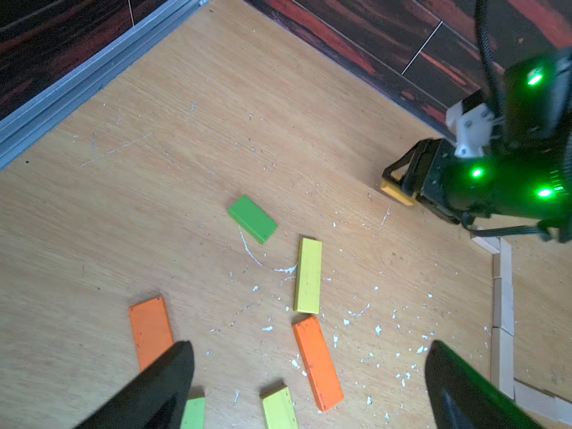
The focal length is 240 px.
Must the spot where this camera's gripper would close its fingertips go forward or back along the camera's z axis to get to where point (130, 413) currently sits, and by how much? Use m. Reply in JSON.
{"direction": "back", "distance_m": 0.029}

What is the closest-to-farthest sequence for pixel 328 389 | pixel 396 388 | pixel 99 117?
pixel 328 389 < pixel 396 388 < pixel 99 117

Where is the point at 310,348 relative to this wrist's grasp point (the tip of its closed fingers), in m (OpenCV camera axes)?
(0.022, 0.092, 0.177)

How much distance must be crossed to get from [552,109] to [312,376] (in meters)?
0.302

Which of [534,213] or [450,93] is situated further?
[450,93]

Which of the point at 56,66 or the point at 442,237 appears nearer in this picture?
the point at 56,66

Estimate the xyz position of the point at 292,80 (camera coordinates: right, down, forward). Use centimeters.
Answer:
(1.6, -23.8, 45.8)

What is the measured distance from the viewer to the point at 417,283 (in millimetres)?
366

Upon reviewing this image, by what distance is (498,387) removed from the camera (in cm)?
32.4

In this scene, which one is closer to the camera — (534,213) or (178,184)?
(534,213)

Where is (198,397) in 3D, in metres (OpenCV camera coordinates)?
(-0.082, 0.162, 0.231)

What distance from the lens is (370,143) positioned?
457mm

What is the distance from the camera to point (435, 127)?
1.813 feet

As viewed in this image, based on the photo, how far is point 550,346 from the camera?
1.315 feet

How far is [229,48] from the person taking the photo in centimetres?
43.8

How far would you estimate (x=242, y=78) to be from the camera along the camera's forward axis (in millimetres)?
420

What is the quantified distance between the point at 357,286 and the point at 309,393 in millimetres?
137

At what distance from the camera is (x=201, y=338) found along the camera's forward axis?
0.847ft

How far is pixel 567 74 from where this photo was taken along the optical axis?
145 millimetres

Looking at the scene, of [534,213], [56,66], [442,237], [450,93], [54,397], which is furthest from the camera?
[450,93]

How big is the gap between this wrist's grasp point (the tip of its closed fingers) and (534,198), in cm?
20.0

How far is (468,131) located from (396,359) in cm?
28.2

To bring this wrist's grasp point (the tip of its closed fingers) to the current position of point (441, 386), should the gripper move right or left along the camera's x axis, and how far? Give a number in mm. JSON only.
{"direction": "right", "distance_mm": 46}

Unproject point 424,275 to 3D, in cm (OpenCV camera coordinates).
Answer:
(22.6, 9.3, 37.6)

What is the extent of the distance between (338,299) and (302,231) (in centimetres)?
10.0

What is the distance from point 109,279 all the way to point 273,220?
0.181 m

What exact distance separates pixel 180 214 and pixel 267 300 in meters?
0.142
